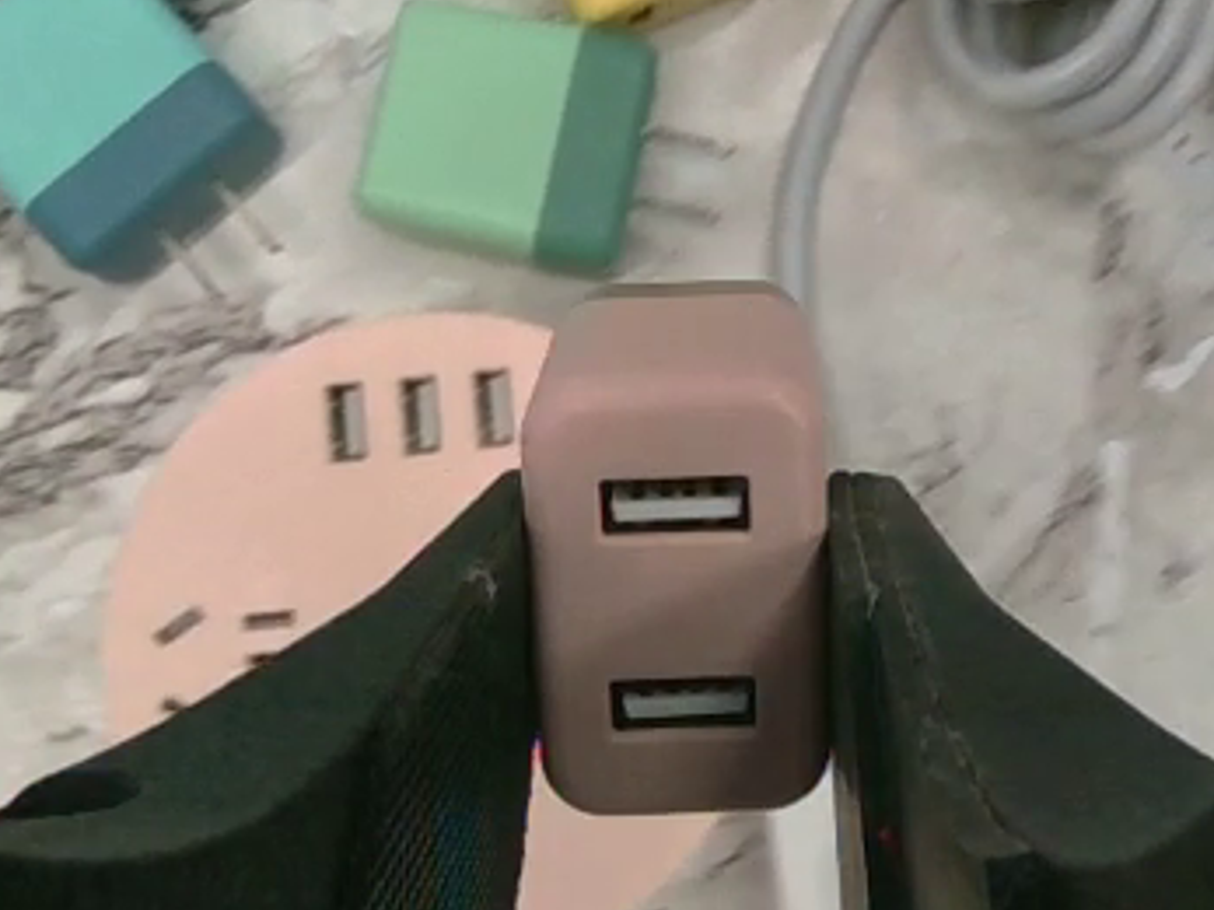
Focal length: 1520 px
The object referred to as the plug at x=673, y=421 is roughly 0.05 metres long.
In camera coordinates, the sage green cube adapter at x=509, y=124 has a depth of 0.26 metres.
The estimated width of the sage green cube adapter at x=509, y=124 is 0.04 metres.
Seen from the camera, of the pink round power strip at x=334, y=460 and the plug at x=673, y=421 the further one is the pink round power strip.
